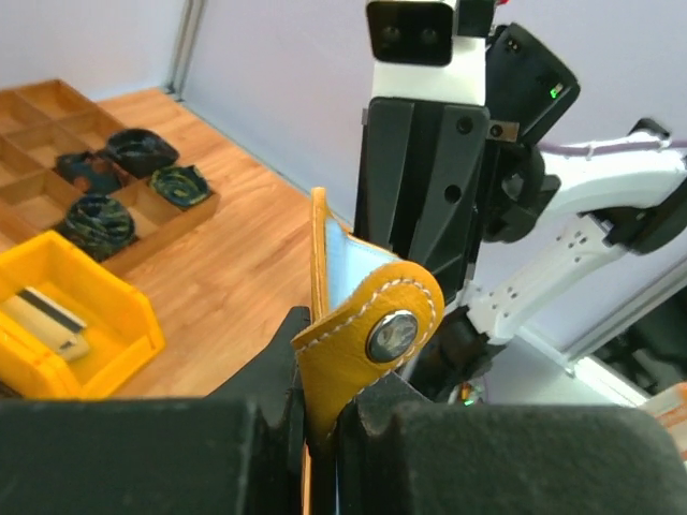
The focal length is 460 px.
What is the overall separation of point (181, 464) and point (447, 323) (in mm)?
654

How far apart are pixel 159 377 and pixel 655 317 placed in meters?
2.400

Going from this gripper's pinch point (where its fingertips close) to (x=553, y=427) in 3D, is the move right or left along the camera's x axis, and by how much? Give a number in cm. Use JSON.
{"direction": "right", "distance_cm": 2.1}

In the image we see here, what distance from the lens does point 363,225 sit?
0.761 feet

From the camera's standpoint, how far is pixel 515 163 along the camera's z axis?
33.5cm

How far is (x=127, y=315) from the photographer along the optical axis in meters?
0.519

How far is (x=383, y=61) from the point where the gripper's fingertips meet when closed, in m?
0.151

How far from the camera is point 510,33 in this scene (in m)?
0.278

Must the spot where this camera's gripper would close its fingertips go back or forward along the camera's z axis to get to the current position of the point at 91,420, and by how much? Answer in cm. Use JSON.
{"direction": "back", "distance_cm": 11.6}

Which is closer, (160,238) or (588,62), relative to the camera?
(160,238)

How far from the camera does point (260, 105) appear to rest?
986mm

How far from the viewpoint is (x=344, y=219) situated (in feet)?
3.364

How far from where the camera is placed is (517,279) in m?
0.602

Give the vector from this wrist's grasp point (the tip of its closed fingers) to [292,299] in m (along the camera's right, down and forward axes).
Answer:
(-0.074, 0.046, 0.569)

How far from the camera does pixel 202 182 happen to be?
0.717m

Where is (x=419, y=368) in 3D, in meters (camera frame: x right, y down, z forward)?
(0.115, 0.169, 0.710)

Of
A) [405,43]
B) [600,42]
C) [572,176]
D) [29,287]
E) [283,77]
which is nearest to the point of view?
[405,43]

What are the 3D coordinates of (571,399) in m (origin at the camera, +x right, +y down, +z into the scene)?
(0.424, 0.265, 0.868)

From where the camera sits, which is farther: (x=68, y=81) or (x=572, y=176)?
(x=68, y=81)

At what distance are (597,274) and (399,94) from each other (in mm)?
769

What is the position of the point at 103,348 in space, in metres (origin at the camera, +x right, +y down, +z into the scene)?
(-0.279, 0.105, 0.525)

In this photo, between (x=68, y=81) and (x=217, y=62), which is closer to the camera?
(x=68, y=81)

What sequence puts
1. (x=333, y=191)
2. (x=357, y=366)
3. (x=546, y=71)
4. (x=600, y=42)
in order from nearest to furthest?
(x=357, y=366), (x=546, y=71), (x=600, y=42), (x=333, y=191)

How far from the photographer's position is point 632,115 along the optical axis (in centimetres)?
72.7

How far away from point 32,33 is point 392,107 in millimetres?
708

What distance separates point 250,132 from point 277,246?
0.363 meters

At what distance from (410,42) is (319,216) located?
0.144 meters
